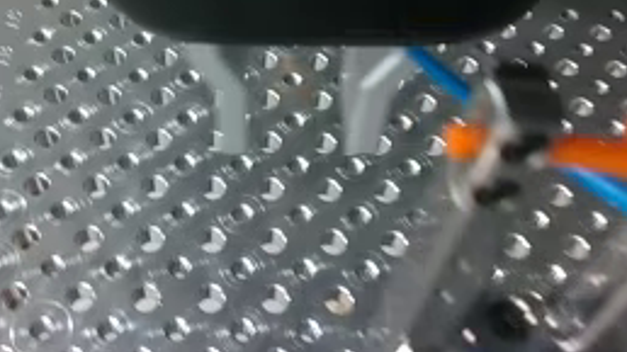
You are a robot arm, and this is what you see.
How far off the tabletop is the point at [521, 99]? about 16.9 cm
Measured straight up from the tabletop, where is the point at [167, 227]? about 0.0 cm
